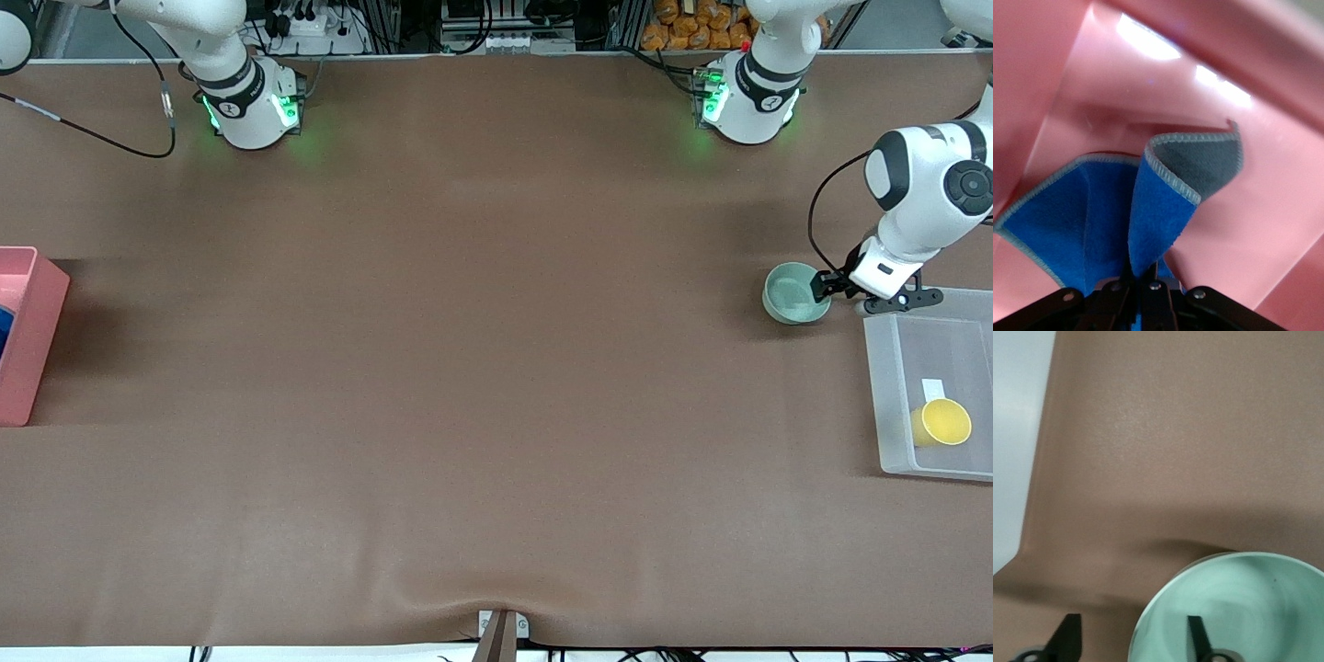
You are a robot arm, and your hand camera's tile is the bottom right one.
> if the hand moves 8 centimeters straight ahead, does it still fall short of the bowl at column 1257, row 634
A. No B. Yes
A
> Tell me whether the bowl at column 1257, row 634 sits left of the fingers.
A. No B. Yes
A
